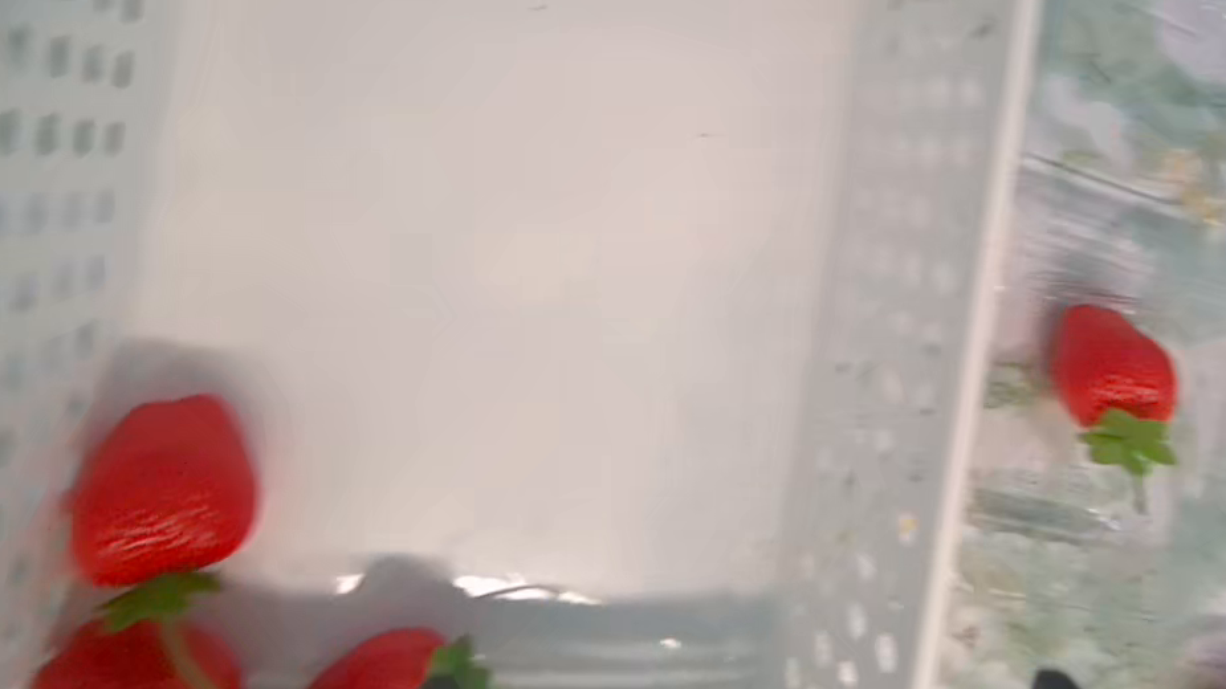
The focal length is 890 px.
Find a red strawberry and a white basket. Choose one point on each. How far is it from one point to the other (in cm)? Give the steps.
Red strawberry: pixel (161, 505), depth ≈ 22.3 cm
White basket: pixel (488, 62), depth ≈ 26.2 cm
Difference across the image ≈ 13.2 cm
Depth difference = 26.2 - 22.3 = 3.9 cm
Total distance = sqrt(difference across the image^2 + depth difference^2) = sqrt(13.2^2 + 3.9^2) = 13.8 cm
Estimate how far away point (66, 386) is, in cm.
21.2
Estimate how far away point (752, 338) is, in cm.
29.1
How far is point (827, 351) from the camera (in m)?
0.288
